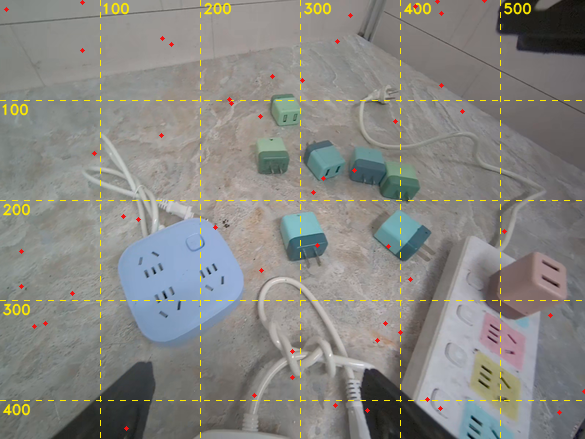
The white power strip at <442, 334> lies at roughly 23.2 cm from the camera.
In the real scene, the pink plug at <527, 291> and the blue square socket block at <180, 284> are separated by 29.2 cm, point to point.
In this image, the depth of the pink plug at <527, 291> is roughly 23.1 cm.
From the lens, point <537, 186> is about 43.1 cm away.
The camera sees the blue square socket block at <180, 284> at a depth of 20.2 cm.
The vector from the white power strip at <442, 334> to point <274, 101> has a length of 37.2 cm.
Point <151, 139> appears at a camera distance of 34.5 cm.
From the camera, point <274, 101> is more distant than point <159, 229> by 18.4 cm.
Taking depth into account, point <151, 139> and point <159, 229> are 17.9 cm apart.
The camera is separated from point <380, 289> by 28.1 cm.
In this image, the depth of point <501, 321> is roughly 25.2 cm.
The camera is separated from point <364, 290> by 27.7 cm.
